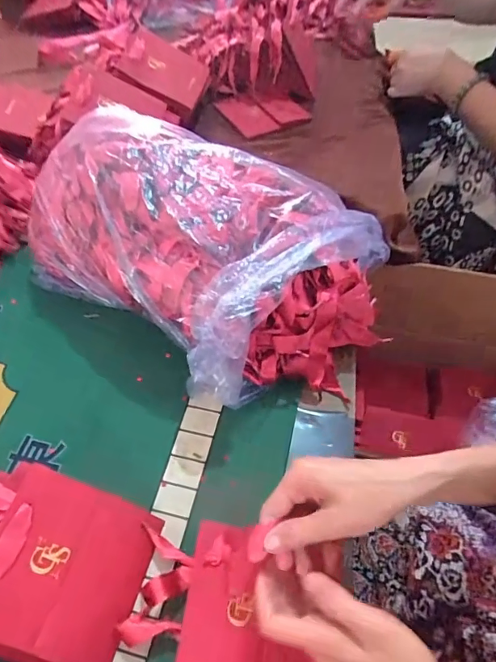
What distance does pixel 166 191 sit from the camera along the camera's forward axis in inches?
18.96

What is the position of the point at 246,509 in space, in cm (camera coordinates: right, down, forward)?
(-0.2, 18.3, 45.3)

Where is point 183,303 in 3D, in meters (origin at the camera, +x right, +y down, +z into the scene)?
(-0.066, -0.025, 0.466)

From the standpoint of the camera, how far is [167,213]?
1.524ft

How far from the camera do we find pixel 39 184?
0.58 m

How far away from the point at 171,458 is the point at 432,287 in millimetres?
563

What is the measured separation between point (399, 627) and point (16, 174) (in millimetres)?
714

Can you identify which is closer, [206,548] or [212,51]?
[206,548]

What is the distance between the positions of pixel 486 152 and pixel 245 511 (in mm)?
736

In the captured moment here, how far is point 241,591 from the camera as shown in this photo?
1.279ft

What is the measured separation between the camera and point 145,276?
477mm

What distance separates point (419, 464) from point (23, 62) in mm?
1122

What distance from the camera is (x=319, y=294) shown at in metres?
0.49

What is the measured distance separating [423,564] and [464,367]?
0.54 meters

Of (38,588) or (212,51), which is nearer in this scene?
(38,588)

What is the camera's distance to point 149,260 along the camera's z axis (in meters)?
0.47

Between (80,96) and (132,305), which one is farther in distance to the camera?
(80,96)

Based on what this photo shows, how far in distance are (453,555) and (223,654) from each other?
0.27m

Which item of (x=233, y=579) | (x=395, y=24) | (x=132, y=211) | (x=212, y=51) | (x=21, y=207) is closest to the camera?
(x=233, y=579)

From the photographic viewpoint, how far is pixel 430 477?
0.34 meters

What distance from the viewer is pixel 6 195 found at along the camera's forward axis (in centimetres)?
65.2

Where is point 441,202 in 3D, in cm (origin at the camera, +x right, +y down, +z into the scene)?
(34.9, -22.9, 88.9)

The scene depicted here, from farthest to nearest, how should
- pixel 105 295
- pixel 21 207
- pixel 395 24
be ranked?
pixel 395 24
pixel 21 207
pixel 105 295
